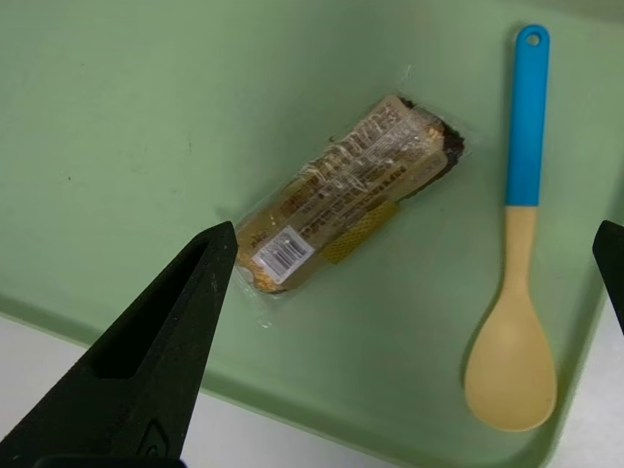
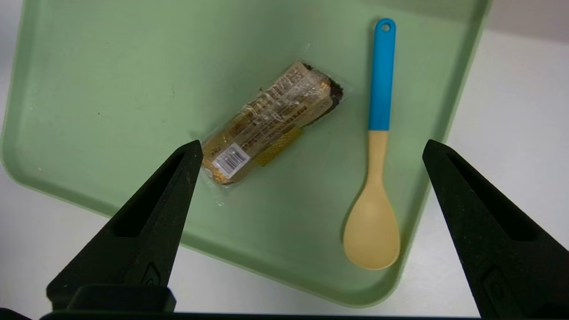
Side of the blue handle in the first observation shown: right.
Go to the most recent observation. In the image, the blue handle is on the right.
